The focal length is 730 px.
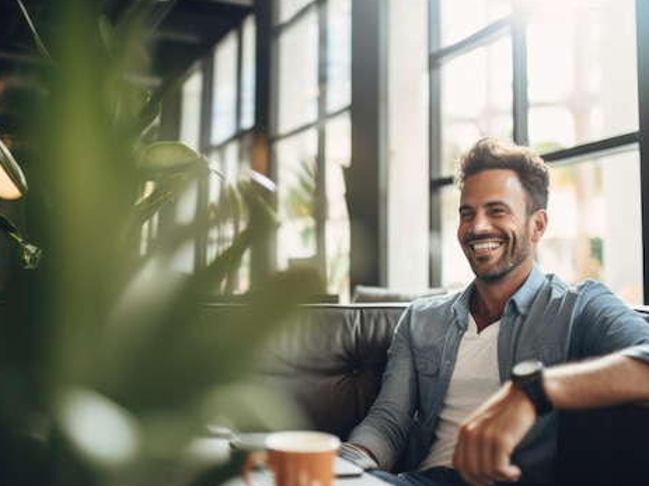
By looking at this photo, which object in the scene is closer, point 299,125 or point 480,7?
point 480,7

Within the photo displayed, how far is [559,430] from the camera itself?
4.92 ft

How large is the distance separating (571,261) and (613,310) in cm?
1737

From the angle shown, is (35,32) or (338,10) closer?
(35,32)

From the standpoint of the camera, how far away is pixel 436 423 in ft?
5.99

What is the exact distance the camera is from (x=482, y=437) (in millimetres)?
1148

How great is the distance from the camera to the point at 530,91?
3.77 metres

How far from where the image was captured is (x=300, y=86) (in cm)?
709

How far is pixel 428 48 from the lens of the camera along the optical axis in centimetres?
475

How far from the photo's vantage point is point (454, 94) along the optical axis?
15.9ft

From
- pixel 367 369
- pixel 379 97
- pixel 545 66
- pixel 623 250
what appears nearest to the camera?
pixel 367 369

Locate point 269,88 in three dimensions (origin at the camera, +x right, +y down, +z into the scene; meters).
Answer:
(-0.54, -1.51, 7.12)

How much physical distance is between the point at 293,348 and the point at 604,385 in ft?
3.36

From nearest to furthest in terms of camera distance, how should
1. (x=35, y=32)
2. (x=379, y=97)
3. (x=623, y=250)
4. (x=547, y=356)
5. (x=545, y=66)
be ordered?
(x=35, y=32)
(x=547, y=356)
(x=545, y=66)
(x=379, y=97)
(x=623, y=250)

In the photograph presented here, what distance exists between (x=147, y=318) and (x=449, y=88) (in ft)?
15.4

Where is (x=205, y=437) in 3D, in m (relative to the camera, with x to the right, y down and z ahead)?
(-0.05, 0.09, 0.32)

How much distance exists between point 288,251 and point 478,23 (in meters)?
2.91

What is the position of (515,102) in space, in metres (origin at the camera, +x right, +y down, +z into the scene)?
(0.99, -0.73, 3.77)

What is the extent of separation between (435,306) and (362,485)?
1.01 meters

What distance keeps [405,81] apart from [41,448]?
4.96 m

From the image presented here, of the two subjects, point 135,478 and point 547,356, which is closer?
point 135,478

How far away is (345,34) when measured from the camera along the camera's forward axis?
5985 mm

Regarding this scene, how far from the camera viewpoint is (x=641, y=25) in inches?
111
